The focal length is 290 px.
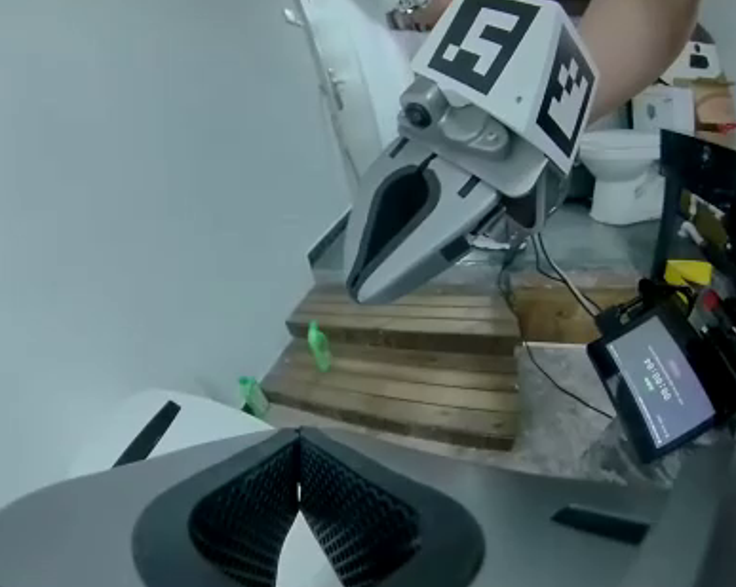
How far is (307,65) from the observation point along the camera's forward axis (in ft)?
5.261

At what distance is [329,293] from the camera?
1.562 metres

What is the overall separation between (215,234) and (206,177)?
227 mm

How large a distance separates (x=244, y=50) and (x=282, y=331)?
1.454 m

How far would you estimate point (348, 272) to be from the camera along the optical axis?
0.615 ft

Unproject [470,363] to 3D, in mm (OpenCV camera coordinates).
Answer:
(414, 278, 1145)

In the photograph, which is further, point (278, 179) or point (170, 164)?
point (278, 179)

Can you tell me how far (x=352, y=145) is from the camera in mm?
2169

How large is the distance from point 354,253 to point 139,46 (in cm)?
116.7

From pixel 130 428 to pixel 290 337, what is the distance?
37.47 inches

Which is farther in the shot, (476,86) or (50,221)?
(50,221)

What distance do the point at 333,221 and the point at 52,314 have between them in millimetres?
1636

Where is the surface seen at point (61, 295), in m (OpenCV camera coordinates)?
(-0.765, 0.011, 0.472)

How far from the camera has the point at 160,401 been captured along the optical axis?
0.606m

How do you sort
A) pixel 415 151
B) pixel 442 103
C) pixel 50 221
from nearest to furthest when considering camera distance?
1. pixel 442 103
2. pixel 415 151
3. pixel 50 221

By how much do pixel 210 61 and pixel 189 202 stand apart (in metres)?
0.665

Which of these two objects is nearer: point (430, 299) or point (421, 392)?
point (421, 392)

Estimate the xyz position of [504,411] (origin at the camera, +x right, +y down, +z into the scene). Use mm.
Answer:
(482, 400, 950)

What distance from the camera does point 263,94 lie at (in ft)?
3.957

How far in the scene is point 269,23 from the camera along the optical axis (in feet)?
3.990

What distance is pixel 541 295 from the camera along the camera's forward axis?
116.4cm

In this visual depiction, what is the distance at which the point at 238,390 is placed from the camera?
110.0 cm

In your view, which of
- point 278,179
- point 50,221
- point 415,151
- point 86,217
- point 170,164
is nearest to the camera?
point 415,151
